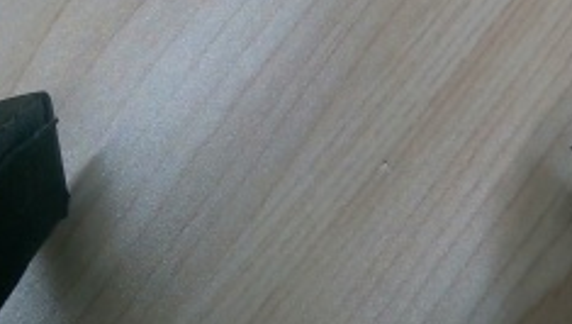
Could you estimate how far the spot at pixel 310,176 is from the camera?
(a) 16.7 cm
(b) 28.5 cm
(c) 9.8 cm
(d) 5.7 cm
c
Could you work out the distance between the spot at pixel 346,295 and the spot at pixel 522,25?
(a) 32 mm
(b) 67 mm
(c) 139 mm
b
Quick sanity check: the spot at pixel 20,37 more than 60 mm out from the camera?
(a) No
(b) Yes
b
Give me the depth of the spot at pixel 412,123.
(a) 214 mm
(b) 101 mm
b
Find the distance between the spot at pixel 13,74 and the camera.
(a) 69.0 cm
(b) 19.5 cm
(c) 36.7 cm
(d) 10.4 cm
d
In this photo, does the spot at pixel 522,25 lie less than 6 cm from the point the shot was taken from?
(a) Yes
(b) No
b
